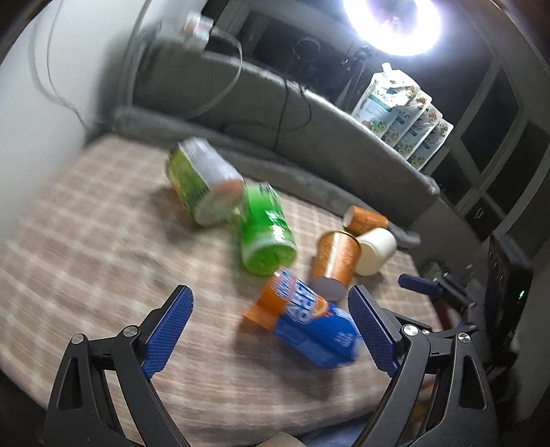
Compute the depth of the grey padded bolster at (344, 151) in camera coordinates. Report lengths in cm.
It's about 40.8 cm away.
the surface at (423, 276) vs the surface at (216, 282), which is further away
The surface at (423, 276) is further.
Please tell me the depth of the surface at (297, 275) as seen from the camera. Report lengths in cm.
Close to 28.8 cm.
From the camera's viewpoint, is the surface at (326, 303) closer in than the surface at (213, 269)? Write 1 for yes and 0 for no.
1
Measure the straight-line distance from the surface at (326, 303) to the grey padded bolster at (344, 151). Report lengths in cm.
Somewhere around 33.5 cm.
Depth reading at the surface at (433, 285) (cm)?
It's about 18.4 cm away.
In this picture, how far from the camera is the surface at (235, 314) (cm)?
That's 20.6 cm.
